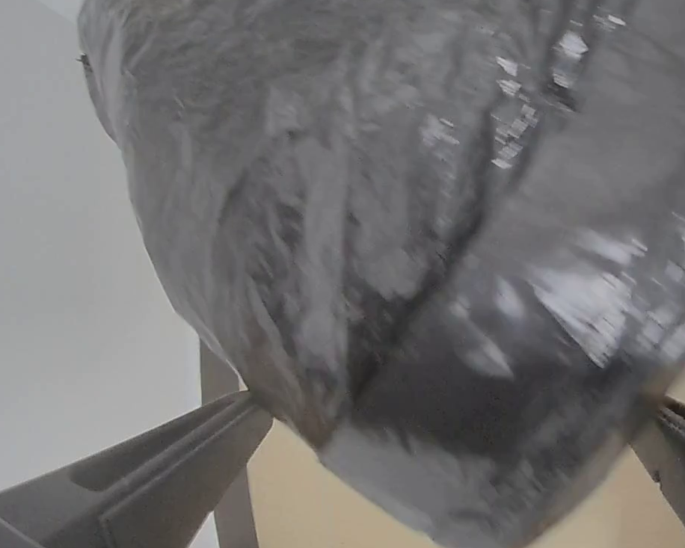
how far away is the spot at pixel [188, 447] from the camera in this shot
[cm] Just the number.
Answer: 7.8
Is the spot at pixel [282, 474] out past 50 centimeters from the camera? Write 1 for yes and 0 for no.
Answer: 1
Looking at this photo, what's the depth of the spot at pixel [169, 324] (cm)? Just the number.
Answer: 72.5
What's the distance from my viewpoint to the spot at pixel [334, 535] (cm)? Just the number.
Answer: 64.5
Camera-to-spot at pixel [123, 286] range (cm)? Just the number.
Answer: 66.2
Who is nearer to the camera, the spot at pixel [277, 478] or the spot at pixel [655, 515]?
Answer: spot at pixel [655, 515]
How much distance lies between the spot at pixel [123, 286] and the spot at pixel [169, 324], point to point (cm)? Just the number.
Answer: 11.0
